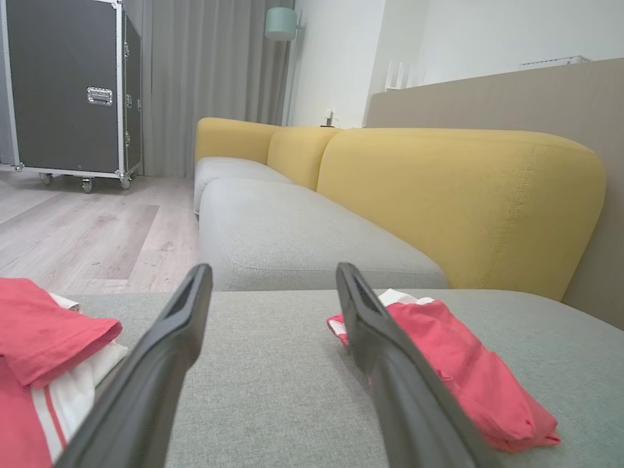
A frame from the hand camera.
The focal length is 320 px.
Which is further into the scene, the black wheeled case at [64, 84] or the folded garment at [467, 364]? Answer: Of the black wheeled case at [64, 84] and the folded garment at [467, 364], the one farther from the camera is the black wheeled case.
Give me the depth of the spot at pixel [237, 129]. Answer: The depth of the spot at pixel [237, 129] is 2.66 m.
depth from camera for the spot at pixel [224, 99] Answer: The spot at pixel [224, 99] is at a depth of 3.35 m.
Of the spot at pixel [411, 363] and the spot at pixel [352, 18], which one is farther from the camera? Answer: In terms of distance to the camera, between the spot at pixel [352, 18] and the spot at pixel [411, 363] the larger belongs to the spot at pixel [352, 18].
